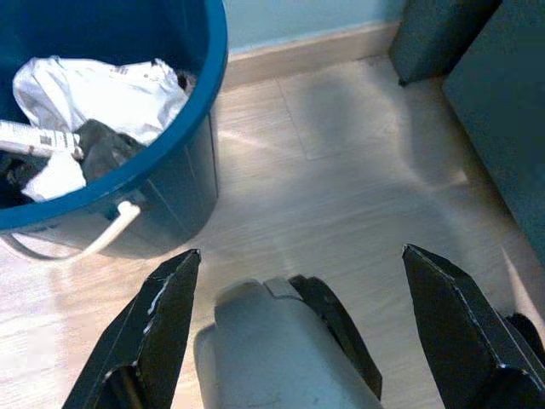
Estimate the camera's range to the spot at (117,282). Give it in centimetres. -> 50.0 cm.
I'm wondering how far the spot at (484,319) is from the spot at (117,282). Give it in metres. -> 0.512 m.
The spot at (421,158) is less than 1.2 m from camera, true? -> Yes.
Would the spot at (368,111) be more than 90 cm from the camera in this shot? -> No.
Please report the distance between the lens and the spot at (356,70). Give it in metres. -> 0.653 m.
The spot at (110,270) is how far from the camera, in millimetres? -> 506 mm.
